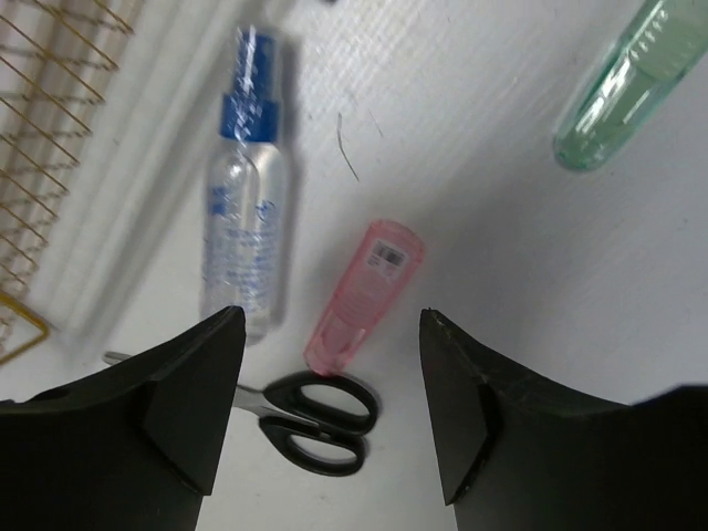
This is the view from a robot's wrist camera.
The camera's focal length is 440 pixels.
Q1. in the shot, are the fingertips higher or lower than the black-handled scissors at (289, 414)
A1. The fingertips are higher in the shot.

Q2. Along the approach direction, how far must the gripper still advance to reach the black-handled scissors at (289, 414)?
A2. 0.6 centimeters along the approach axis.

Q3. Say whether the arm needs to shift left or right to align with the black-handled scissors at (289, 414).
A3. My answer: left.

